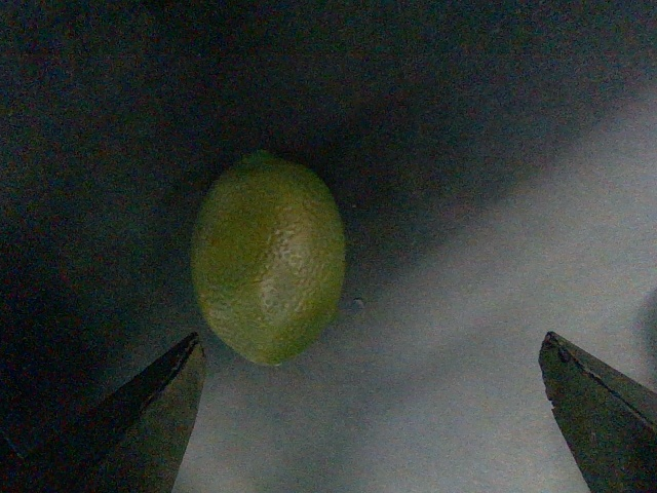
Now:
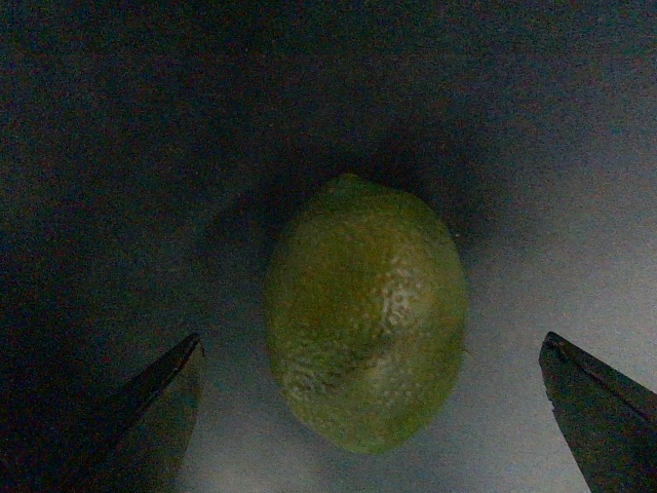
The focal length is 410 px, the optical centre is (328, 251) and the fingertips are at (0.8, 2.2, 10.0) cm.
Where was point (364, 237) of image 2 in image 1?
[260, 195]
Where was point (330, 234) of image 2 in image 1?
[233, 190]
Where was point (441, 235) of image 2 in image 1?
[322, 196]
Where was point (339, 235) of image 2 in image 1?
[239, 190]
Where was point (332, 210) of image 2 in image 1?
[240, 175]
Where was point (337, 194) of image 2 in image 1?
[247, 165]
